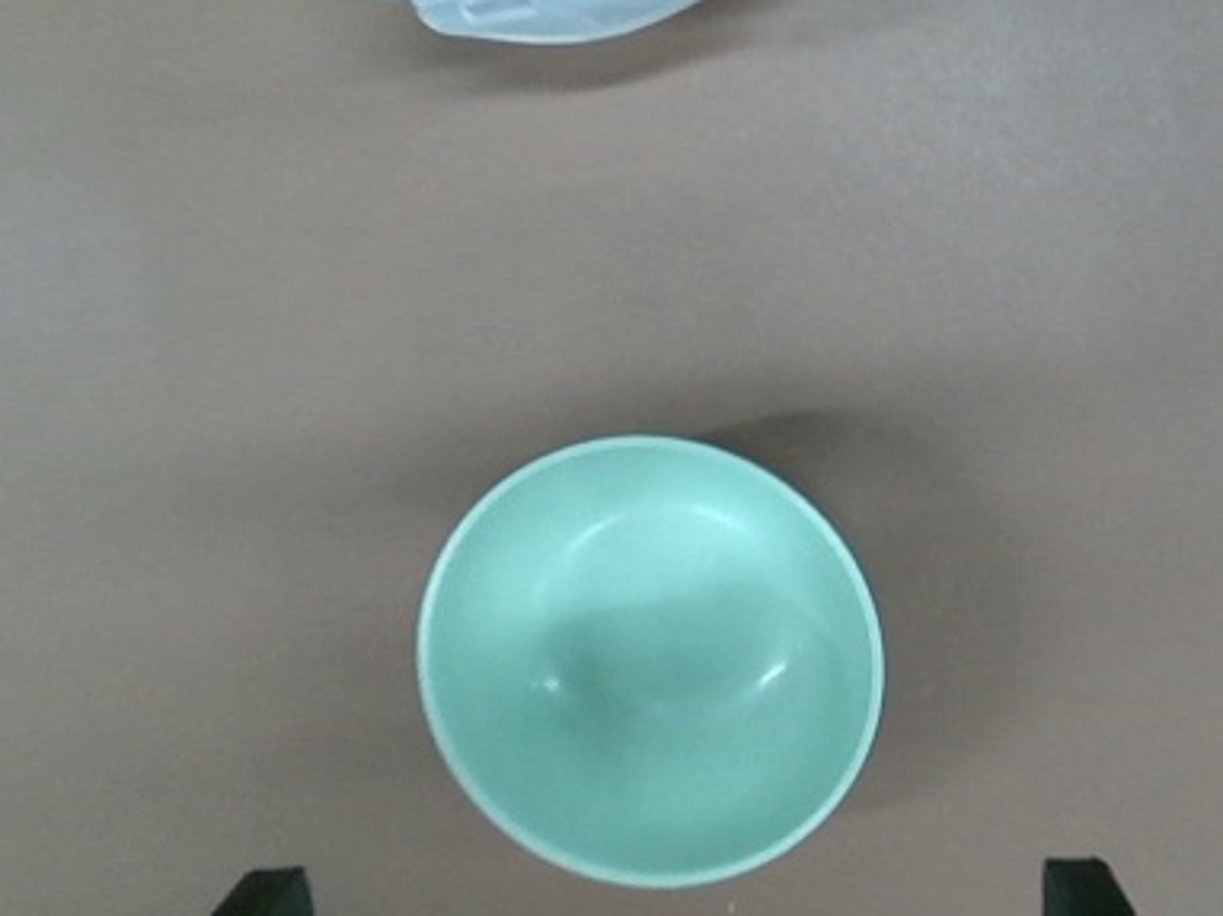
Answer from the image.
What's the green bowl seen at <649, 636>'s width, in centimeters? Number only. 13.6
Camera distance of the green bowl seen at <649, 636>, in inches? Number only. 15.9
